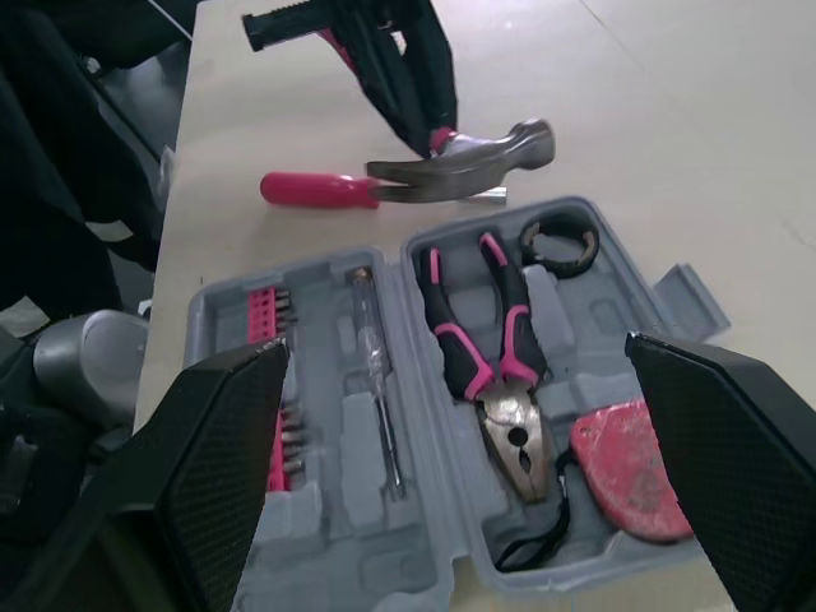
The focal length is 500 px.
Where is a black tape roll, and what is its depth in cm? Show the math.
Position in the image: (570, 226)
Endpoints: (519, 246), (598, 246)
Apparent size = 598 - 519 = 79 px
True size ≈ 4.4 cm
Distance = focal length · true size / apparent size = 500 · 4.4 / 79 = 27.8 cm
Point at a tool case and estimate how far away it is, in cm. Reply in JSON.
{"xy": [338, 545], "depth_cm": 21.6}
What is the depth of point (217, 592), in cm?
6.6
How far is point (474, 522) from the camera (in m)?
0.20
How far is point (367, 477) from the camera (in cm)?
21.9
